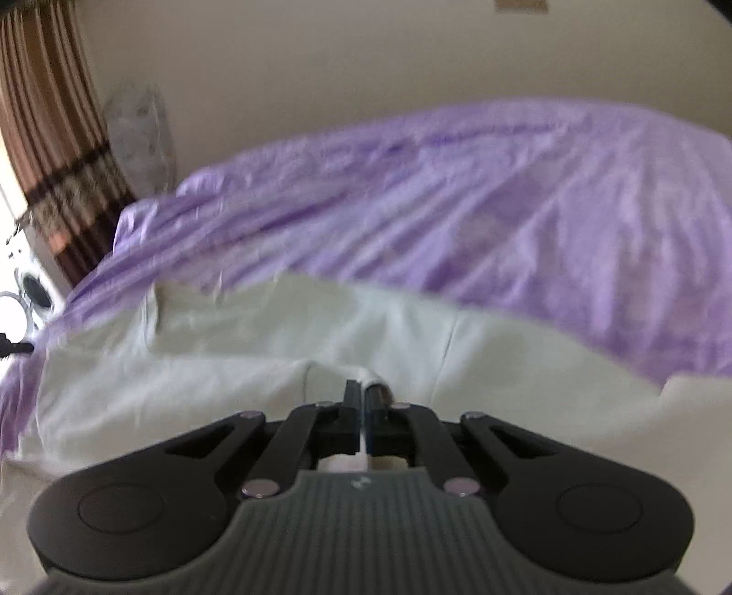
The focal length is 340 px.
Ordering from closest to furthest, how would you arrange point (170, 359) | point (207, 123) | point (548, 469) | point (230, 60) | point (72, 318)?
point (548, 469) → point (170, 359) → point (72, 318) → point (230, 60) → point (207, 123)

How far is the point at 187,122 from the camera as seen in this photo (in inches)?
55.75

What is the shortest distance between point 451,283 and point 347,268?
10.7cm

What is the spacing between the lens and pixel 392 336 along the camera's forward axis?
0.799 ft

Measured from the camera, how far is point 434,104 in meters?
1.283

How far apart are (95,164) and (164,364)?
167.3cm

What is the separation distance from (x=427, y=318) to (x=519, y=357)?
0.074 metres

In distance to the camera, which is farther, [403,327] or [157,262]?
[157,262]

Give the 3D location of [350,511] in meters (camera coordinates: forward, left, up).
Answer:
(0.051, 0.002, -0.034)

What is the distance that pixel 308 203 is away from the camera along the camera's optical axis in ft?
1.599

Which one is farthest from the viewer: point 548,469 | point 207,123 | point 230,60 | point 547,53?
point 207,123

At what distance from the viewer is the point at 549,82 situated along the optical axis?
3.591ft

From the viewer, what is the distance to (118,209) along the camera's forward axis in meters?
1.373

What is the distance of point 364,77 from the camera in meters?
1.247

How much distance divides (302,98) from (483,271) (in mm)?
1452

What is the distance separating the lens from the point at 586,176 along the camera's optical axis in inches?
13.94

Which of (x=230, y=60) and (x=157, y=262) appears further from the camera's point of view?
(x=230, y=60)

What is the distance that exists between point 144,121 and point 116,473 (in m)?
1.913

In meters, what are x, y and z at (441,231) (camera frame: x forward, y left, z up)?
(0.339, -0.080, 0.080)

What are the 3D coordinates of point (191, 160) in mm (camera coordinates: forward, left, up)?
(1561, 921, 802)

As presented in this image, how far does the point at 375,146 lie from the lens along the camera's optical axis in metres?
0.631

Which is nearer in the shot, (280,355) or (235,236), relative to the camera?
(280,355)

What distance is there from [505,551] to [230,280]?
37.8cm
